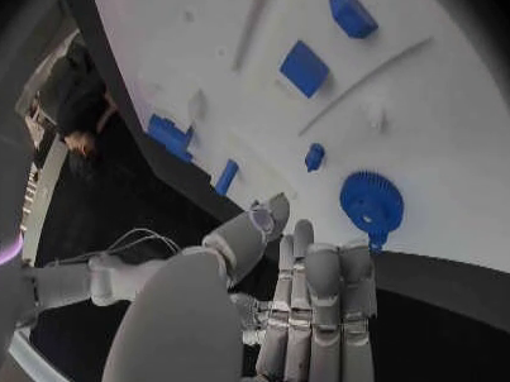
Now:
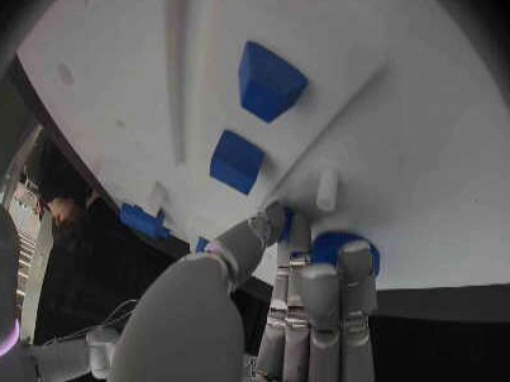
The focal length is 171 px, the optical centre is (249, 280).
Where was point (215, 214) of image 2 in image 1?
[253, 135]
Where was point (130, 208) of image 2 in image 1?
[160, 120]
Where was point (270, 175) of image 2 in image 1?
[326, 94]
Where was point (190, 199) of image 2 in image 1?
[231, 114]
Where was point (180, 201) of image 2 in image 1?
[218, 116]
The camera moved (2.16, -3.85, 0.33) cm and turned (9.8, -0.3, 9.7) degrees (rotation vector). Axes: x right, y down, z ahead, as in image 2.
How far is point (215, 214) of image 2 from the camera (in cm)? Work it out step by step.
Match in image 1: (253, 135)
Lens distortion: too large to triangulate
Estimated depth ≈ 17.1 cm
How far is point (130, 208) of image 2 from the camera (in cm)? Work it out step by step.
Match in image 1: (160, 120)
Lens distortion: too large to triangulate
Estimated depth ≈ 19.4 cm
